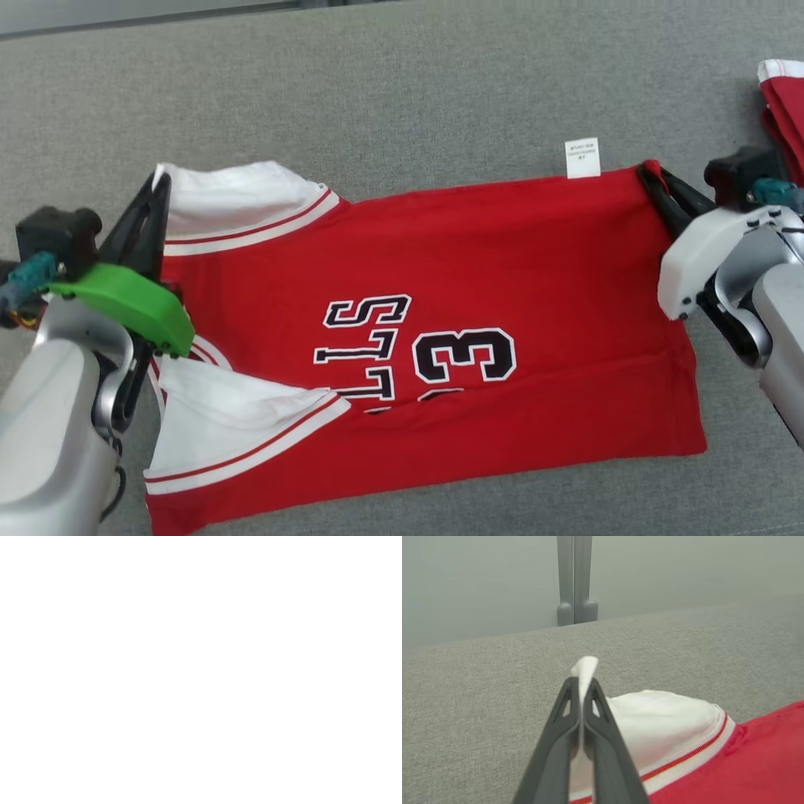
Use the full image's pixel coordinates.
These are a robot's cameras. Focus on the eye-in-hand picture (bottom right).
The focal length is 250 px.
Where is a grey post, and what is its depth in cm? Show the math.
Pixel: (579, 557)
Endpoints: (557, 560), (590, 560)
Span in the image = 590 - 557 = 33 px
True span ≈ 7.3 cm
Distance from the camera = focal length × true span / span in the image = 250 × 7.3 / 33 = 55.3 cm
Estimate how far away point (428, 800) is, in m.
0.160
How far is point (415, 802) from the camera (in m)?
0.159
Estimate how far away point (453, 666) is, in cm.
25.8
